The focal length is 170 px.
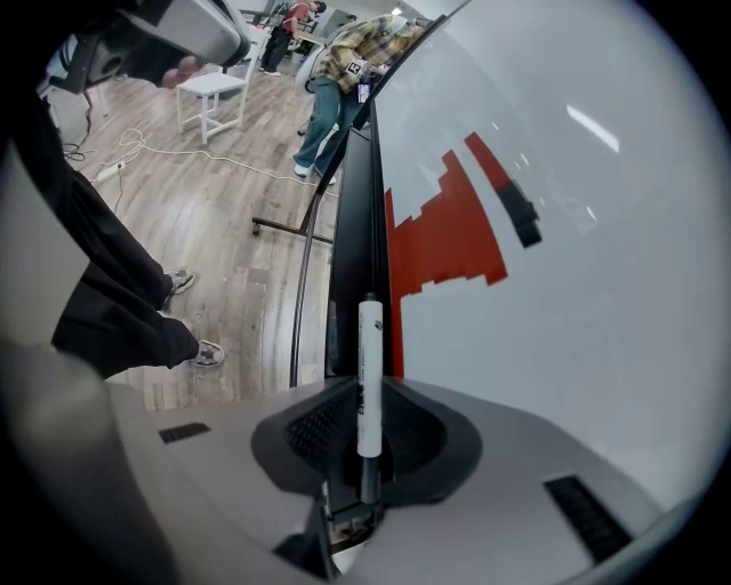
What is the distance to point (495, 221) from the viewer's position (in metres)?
0.075

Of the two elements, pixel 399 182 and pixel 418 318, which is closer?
pixel 418 318

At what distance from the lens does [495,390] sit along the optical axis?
0.062 m

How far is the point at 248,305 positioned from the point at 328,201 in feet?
3.210

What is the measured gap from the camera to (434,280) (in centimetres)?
10.6

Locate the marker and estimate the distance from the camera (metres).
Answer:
(368, 344), 0.108 metres

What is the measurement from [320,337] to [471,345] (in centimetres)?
94.6

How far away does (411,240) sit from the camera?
0.130 meters

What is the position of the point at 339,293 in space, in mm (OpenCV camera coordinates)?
(-21, 0, 124)

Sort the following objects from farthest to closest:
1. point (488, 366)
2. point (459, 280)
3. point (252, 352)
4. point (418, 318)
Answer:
point (252, 352), point (418, 318), point (459, 280), point (488, 366)

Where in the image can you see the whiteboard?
[571,287]

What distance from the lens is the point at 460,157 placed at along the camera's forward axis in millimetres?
95

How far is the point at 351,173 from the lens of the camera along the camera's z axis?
0.176 metres

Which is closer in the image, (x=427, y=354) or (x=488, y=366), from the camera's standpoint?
(x=488, y=366)

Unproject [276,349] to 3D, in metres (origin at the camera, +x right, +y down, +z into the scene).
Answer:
(-0.468, 0.287, 0.795)

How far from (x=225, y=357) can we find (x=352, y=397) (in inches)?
35.43

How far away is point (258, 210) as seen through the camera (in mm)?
915

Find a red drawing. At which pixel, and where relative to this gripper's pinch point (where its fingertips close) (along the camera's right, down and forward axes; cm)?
(446, 230), offset (5.7, -9.4, -0.3)

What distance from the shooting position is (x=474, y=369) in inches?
2.89

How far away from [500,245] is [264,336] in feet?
3.124

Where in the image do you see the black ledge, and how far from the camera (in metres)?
(352, 230), 0.148 metres
